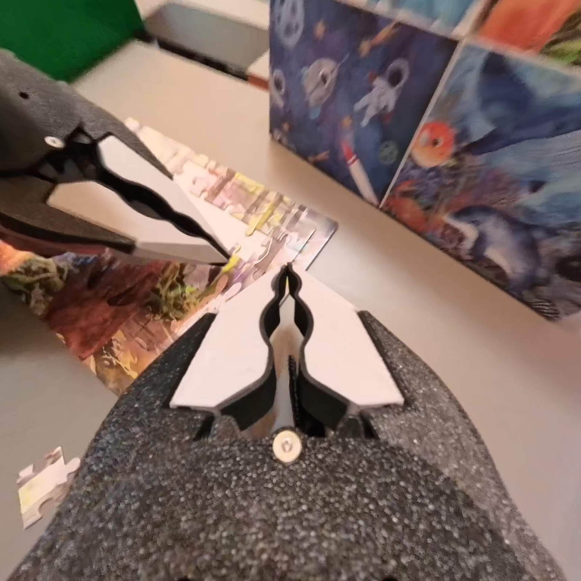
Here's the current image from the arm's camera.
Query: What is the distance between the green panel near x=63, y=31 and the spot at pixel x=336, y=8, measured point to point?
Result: 38.9 centimeters
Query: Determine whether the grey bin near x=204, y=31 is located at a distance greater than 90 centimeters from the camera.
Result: nope
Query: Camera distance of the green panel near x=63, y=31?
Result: 31.4 centimeters
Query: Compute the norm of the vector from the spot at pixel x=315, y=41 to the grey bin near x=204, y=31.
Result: 31.5 centimeters
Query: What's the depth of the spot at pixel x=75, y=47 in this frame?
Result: 33.1 centimeters
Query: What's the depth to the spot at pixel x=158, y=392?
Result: 6.6 centimeters
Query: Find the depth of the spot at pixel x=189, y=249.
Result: 16.5 centimeters
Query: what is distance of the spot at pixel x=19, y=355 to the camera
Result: 20.0 centimeters
